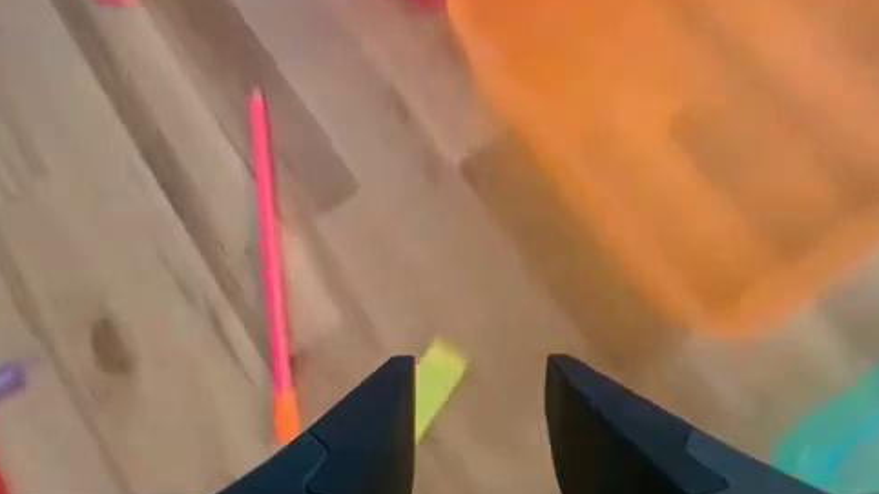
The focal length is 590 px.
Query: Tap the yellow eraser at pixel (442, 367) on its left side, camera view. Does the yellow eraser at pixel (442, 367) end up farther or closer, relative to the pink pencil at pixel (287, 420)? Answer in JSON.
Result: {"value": "farther"}
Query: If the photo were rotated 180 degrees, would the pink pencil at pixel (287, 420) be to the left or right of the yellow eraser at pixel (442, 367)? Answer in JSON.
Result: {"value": "right"}
